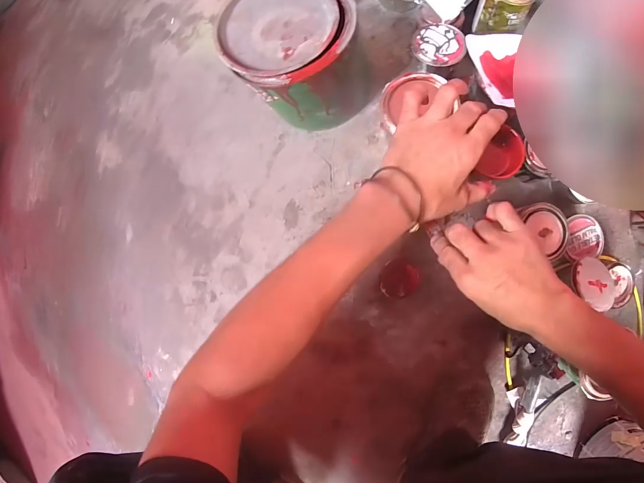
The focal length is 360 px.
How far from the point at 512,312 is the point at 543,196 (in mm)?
281

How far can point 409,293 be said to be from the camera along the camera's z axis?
53.4cm

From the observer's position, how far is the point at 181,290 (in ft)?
2.084

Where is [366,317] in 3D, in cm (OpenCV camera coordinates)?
(6.9, 11.7, 55.3)

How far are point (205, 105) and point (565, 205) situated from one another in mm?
650

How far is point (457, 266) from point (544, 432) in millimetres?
438

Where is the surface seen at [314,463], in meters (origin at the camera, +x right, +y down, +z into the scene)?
(-0.032, 0.403, 0.583)

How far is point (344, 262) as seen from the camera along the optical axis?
0.302 m

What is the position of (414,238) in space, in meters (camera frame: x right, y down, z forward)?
(0.138, -0.005, 0.528)

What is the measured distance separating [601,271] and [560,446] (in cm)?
36.6

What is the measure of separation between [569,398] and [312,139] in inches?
24.75

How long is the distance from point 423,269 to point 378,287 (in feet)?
0.242

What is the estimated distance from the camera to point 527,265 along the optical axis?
287mm

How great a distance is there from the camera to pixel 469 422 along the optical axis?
0.511 meters

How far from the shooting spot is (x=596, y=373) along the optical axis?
0.229m

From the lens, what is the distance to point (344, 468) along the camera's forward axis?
1.864 feet

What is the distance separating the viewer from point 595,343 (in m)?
0.232

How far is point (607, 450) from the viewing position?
0.386 meters
